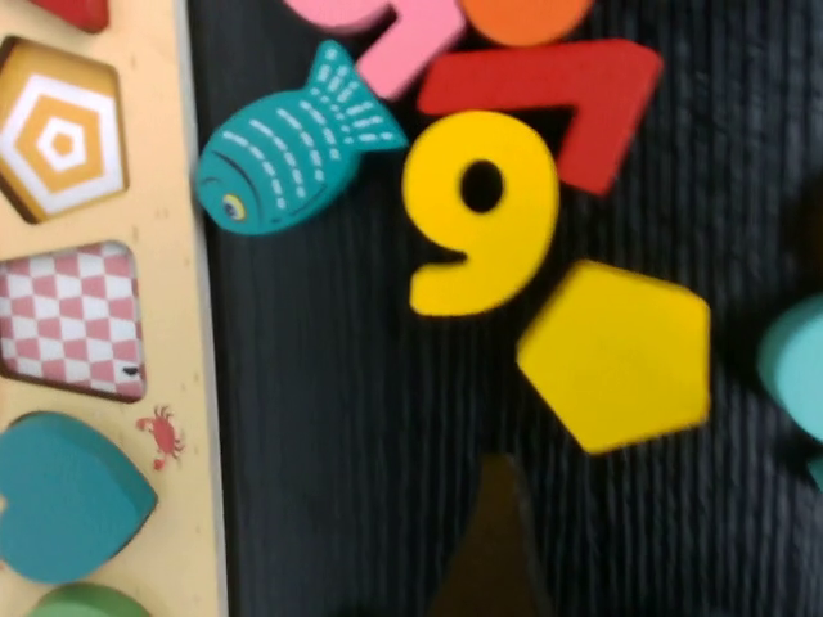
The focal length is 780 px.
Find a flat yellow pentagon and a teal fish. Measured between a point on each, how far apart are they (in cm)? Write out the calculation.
Flat yellow pentagon: pixel (619, 352), depth ~ 14.3 cm
Teal fish: pixel (288, 156), depth ~ 14.5 cm
Difference across the image ~ 7.1 cm
Depth difference = 14.5 - 14.3 = 0.2 cm
Straight-line distance = sqrt(difference across the image**2 + depth difference**2) = sqrt(7.1**2 + 0.2**2) = 7.1 cm
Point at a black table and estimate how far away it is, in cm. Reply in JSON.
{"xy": [349, 423], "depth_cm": 16.5}
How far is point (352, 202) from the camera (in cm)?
15.7
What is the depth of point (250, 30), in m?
0.152
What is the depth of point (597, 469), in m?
0.159
